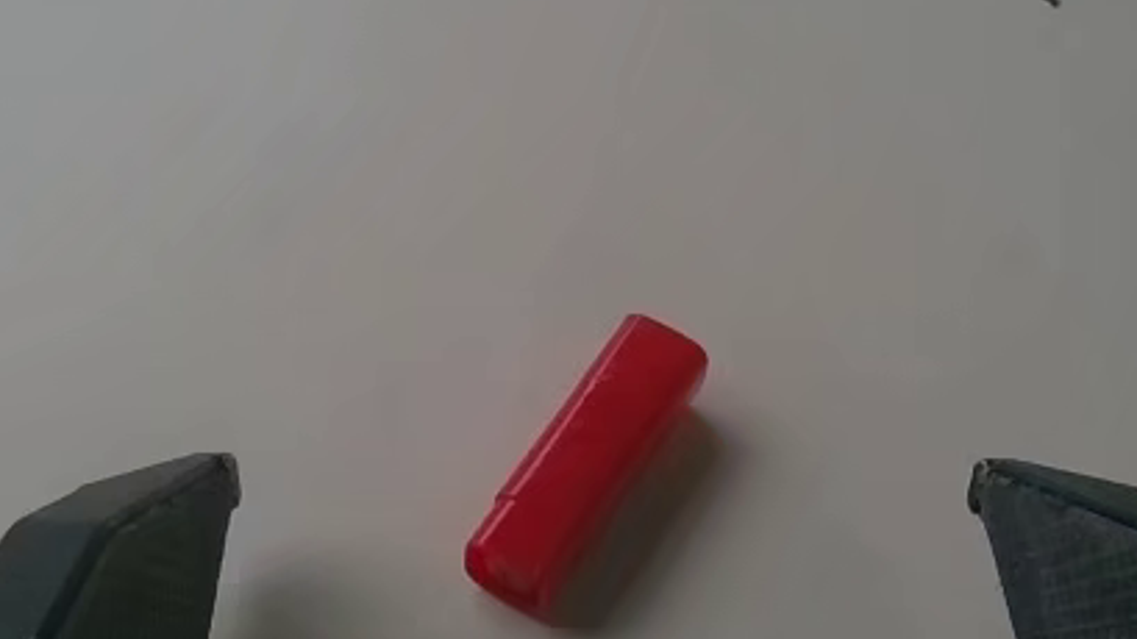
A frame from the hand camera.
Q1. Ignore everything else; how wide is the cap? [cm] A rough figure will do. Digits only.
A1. 1

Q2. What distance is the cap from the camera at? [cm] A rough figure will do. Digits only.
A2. 11

